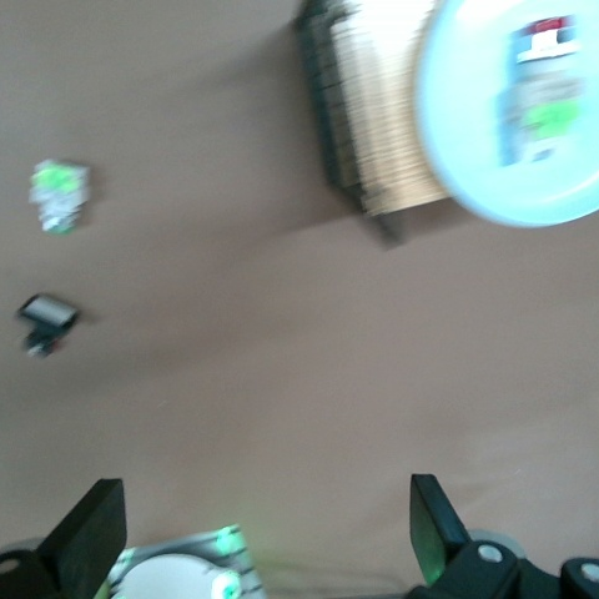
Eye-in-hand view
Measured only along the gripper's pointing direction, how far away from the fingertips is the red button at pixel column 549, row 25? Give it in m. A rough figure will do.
0.16 m.
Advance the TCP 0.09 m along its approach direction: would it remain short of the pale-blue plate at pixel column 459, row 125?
Yes.
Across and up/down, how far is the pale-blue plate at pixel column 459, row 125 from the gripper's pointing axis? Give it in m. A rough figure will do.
0.12 m right / 0.17 m up.
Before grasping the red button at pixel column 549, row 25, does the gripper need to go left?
No.
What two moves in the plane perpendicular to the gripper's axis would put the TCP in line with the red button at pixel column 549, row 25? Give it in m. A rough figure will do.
0.17 m right / 0.23 m up.
